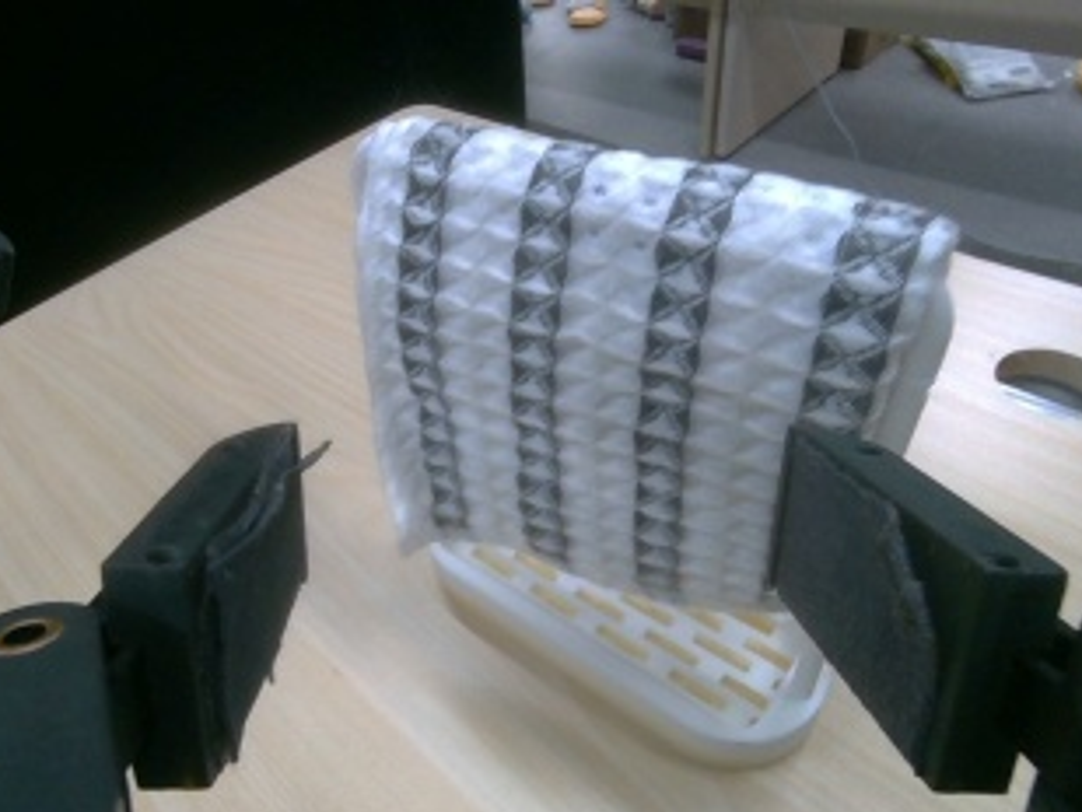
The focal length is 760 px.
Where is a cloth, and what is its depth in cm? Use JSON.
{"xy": [621, 351], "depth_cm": 17.9}
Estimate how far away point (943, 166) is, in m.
1.58
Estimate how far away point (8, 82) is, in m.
1.02
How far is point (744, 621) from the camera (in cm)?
28.6
